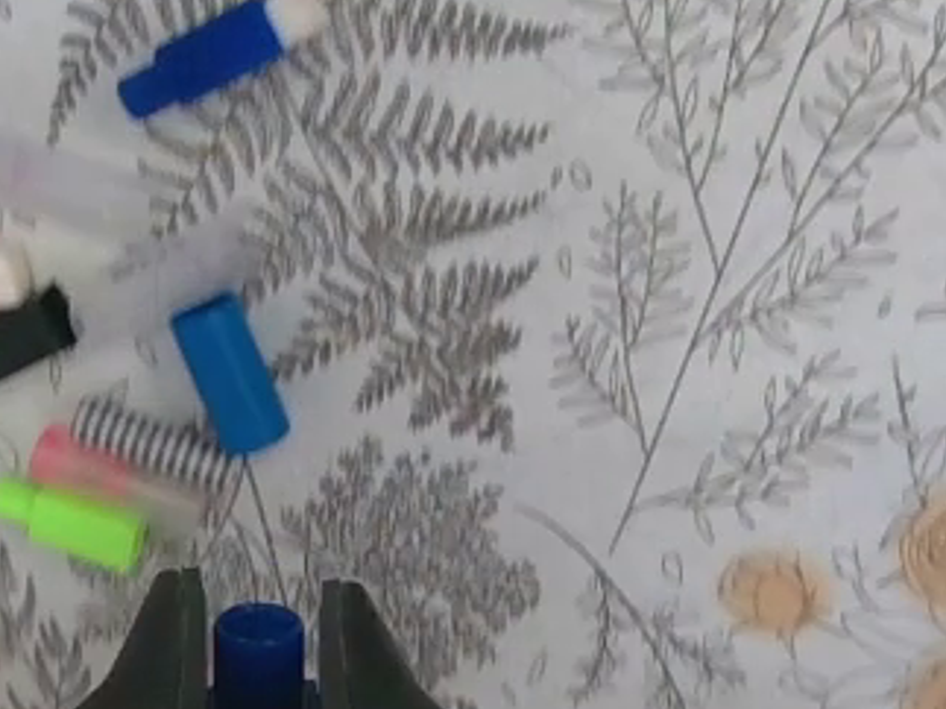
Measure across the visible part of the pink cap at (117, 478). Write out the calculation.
Physical size ≈ 4.0 cm
Endpoints: (33, 448), (206, 511)
Size in pixels = √((206 − 33)² + (511 − 448)²) = 184 px
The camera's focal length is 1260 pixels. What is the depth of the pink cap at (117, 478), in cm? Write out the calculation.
Distance = focal length × physical size / size in pixels = 1260 × 4.0 / 184 = 27.4 cm
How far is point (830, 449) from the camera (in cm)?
24.7
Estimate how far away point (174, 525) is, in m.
0.277
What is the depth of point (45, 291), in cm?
25.8
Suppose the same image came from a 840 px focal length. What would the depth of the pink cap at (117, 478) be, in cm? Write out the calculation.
Distance = focal length × physical size / size in pixels = 840 × 4.0 / 184 = 18.3 cm
